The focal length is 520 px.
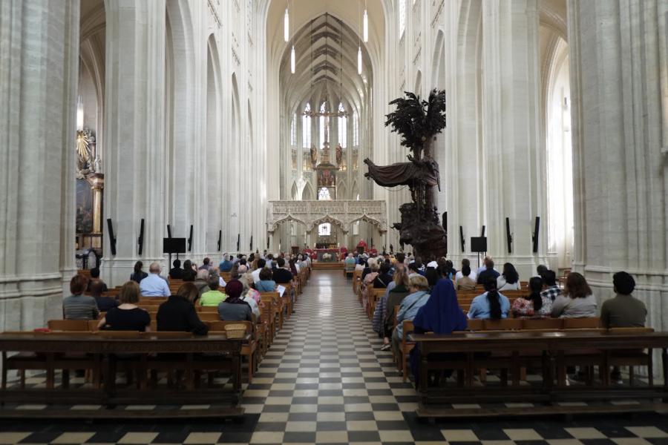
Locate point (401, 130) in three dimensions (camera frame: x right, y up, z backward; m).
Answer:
(2.36, 3.19, -18.11)

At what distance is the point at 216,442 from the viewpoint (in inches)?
175

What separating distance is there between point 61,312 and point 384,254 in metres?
20.2

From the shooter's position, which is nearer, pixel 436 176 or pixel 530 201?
pixel 530 201

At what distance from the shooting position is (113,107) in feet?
39.6

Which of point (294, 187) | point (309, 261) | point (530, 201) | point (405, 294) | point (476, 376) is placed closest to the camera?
point (476, 376)

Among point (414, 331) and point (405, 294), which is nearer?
point (414, 331)

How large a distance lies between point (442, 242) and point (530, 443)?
14029 millimetres

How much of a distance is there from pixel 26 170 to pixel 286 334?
5278 millimetres

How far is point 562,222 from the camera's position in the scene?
2403 cm

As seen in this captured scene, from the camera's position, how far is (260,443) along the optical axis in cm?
441

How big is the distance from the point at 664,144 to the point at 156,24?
11.3 m

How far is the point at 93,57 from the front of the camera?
22.6 metres

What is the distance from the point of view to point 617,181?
279 inches

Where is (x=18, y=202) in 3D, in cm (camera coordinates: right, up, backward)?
(-422, 27, -697)

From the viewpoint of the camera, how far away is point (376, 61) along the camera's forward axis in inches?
1615

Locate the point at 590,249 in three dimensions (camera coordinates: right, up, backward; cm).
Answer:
(378, -40, -768)

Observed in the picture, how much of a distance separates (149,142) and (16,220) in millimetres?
5775

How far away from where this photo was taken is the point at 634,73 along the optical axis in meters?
6.92

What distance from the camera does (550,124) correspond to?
2452cm

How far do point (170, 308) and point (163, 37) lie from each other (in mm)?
9910

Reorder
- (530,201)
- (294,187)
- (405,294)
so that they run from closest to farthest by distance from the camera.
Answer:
(405,294) < (530,201) < (294,187)

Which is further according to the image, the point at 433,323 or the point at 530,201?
the point at 530,201
